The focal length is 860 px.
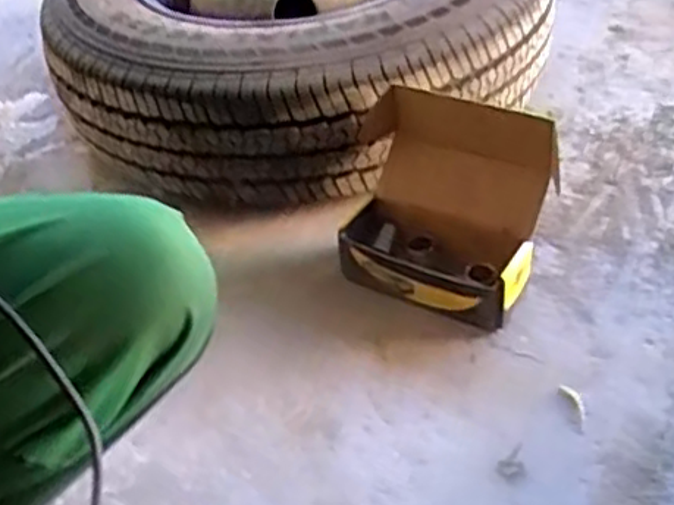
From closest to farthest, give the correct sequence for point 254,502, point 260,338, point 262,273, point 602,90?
point 254,502, point 260,338, point 262,273, point 602,90

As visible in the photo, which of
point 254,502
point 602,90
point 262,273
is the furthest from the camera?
point 602,90

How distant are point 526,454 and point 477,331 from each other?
0.436 ft

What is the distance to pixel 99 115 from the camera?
931 mm

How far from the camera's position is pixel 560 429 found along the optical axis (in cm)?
73.4

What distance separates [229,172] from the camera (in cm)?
89.3

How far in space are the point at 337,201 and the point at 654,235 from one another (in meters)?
0.334

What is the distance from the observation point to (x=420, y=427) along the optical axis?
74.0 cm

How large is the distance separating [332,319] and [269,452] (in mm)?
155

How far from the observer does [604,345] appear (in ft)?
2.623

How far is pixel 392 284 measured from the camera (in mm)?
840

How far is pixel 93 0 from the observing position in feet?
3.221

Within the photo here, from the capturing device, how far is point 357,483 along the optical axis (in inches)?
27.78

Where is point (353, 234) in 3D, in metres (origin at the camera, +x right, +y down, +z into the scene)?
(0.016, -0.018, 0.845)

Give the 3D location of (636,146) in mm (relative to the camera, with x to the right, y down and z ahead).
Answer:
(351, -125, 1006)

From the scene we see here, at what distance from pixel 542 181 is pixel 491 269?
0.317ft

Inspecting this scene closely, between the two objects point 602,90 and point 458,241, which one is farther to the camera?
point 602,90

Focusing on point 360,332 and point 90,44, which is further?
point 90,44

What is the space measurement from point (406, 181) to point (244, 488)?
1.217 feet

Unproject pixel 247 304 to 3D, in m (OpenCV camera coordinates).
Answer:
(-0.089, 0.051, 0.854)

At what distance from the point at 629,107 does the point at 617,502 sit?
20.52 inches

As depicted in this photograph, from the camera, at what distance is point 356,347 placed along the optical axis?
0.811 m
